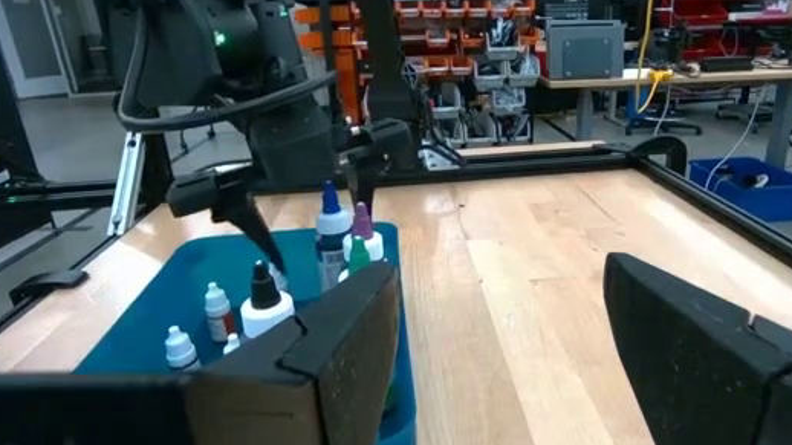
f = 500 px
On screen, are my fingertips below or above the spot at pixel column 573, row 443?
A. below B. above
B.
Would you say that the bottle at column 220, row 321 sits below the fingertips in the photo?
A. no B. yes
B.
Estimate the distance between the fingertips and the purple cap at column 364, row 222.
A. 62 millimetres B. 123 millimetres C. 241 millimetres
C.
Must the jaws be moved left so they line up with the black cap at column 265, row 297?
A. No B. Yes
B.
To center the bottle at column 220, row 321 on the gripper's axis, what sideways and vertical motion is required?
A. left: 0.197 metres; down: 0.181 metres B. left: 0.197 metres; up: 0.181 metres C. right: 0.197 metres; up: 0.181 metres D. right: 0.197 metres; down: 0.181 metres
A.
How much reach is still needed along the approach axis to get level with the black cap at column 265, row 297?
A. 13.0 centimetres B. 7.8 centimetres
A.
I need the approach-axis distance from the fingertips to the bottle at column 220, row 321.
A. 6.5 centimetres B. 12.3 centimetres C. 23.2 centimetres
C.
